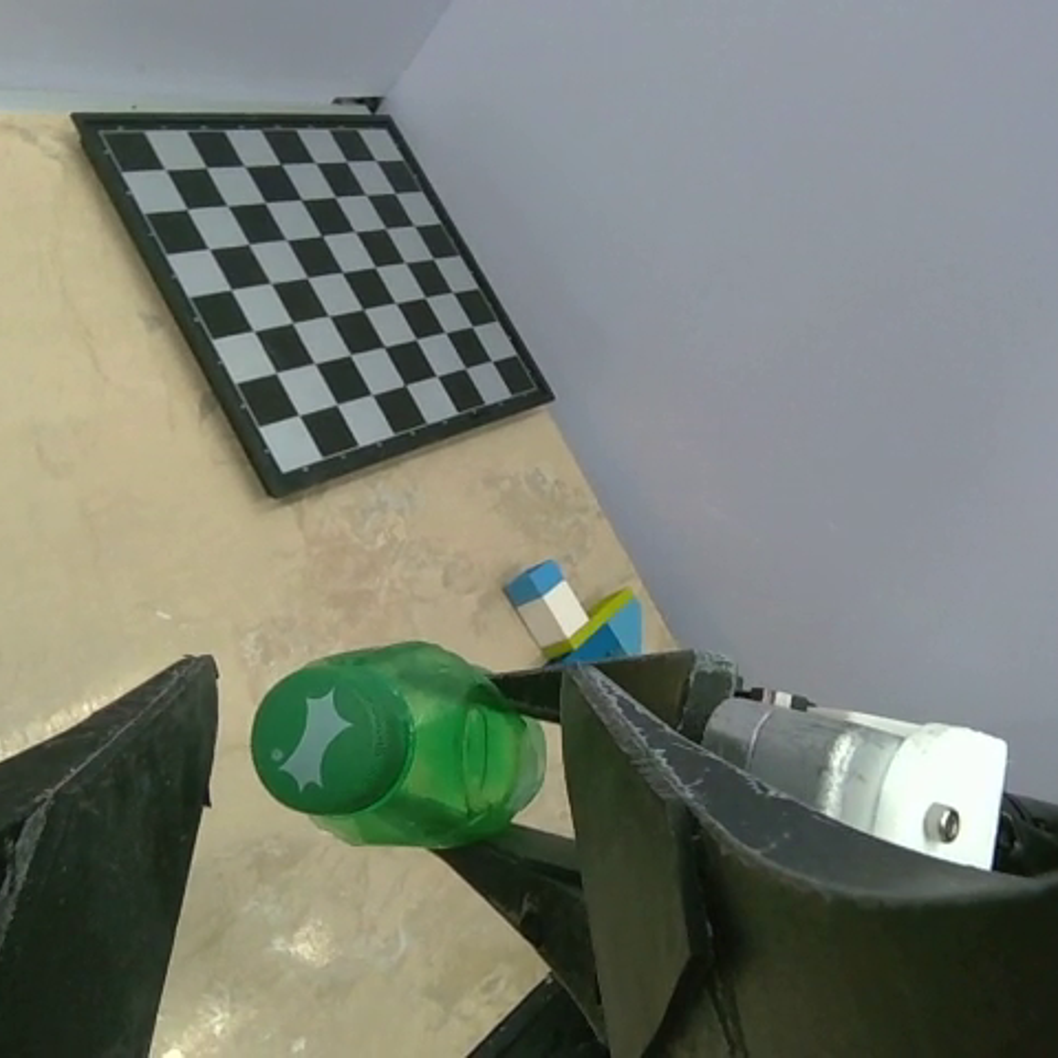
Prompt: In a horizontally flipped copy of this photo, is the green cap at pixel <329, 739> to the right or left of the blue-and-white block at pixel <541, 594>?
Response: right

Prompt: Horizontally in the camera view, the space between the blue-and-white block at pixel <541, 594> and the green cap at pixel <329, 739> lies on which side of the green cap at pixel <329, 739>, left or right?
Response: right

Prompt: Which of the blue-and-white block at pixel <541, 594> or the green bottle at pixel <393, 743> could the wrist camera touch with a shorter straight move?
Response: the green bottle

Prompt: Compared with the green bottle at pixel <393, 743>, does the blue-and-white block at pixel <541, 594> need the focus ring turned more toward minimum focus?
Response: no

